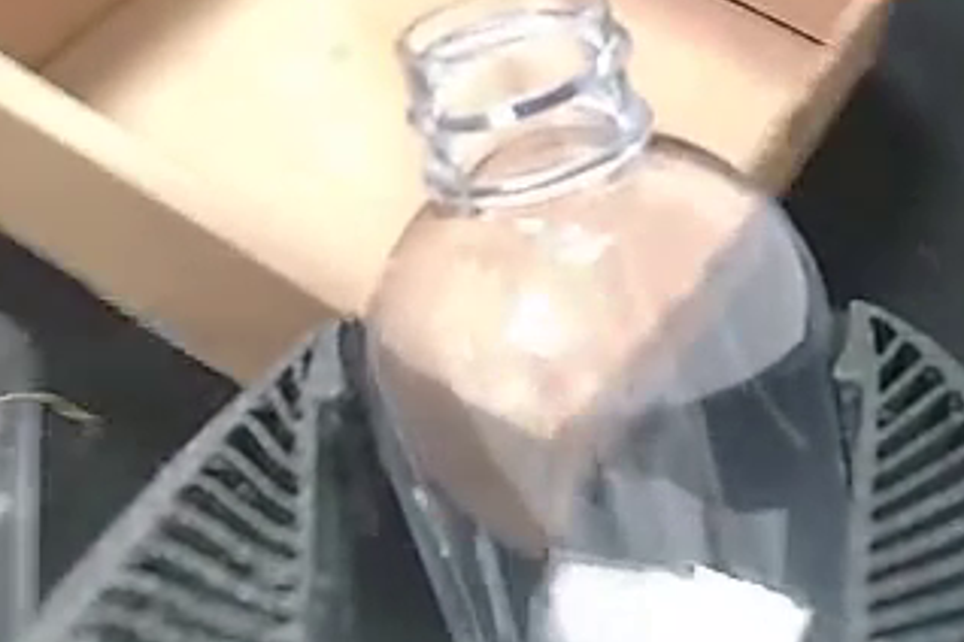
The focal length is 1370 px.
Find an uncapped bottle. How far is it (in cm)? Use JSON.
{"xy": [510, 104], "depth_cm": 11.0}
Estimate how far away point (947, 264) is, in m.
0.291
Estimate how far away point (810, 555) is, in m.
0.118
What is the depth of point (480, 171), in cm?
11.4
